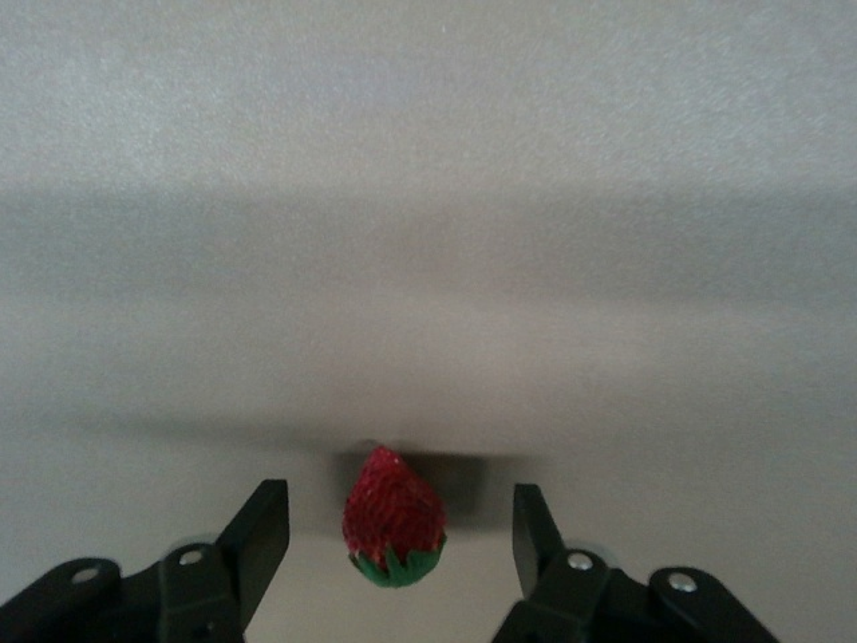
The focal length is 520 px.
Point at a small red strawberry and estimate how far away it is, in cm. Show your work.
Location: (394, 521)
Opposite edges: (370, 579), (417, 476)
Span in the image = √((417 - 370)² + (579 - 476)²) = 113 px
Actual span ≈ 3.2 cm
Distance from the camera = focal length × actual span / span in the image = 520 × 3.2 / 113 = 14.7 cm
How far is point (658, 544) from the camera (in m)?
0.168
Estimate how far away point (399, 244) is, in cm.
14.5
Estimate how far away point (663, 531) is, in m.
0.167
